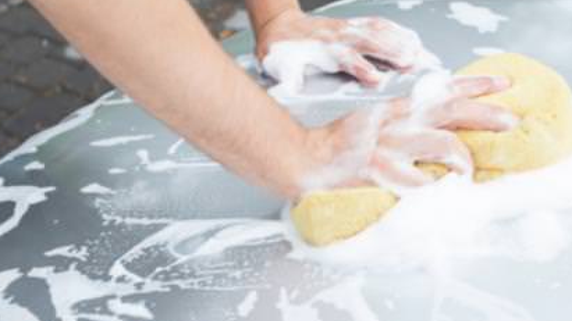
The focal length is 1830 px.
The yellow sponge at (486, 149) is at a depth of 132 cm.
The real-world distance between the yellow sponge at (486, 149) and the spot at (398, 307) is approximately 14 cm.
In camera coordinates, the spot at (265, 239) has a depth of 133 cm.
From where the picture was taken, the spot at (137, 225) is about 137 cm away.
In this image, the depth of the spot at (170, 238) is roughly 135 cm.
